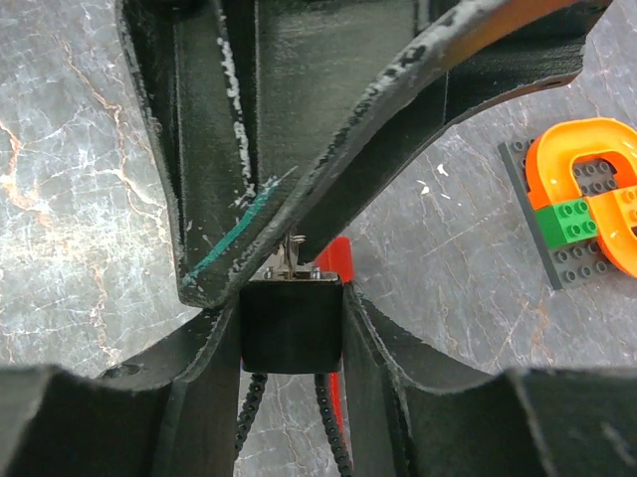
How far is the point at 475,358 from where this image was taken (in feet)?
1.02

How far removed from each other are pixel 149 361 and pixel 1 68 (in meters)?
0.30

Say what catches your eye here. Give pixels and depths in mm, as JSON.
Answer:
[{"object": "small black padlock", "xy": [291, 325], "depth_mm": 135}]

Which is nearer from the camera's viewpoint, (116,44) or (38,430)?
(38,430)

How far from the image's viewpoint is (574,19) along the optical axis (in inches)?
4.77

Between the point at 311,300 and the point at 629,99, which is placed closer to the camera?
the point at 311,300

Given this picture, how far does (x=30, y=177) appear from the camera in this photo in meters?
0.26

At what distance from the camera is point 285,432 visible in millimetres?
262

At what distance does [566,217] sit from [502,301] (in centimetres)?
8.0

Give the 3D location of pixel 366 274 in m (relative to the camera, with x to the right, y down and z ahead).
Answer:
(0.034, 0.026, 0.305)

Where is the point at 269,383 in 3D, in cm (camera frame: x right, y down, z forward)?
(-3.1, 9.1, 26.7)

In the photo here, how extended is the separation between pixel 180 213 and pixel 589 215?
0.34 m

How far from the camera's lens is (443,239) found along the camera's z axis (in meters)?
0.33

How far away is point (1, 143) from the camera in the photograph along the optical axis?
0.26 m

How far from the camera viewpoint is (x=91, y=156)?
0.28 meters

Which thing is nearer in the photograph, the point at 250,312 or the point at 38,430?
the point at 38,430

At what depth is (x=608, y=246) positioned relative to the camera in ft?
1.10

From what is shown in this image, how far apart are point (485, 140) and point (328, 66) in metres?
0.32
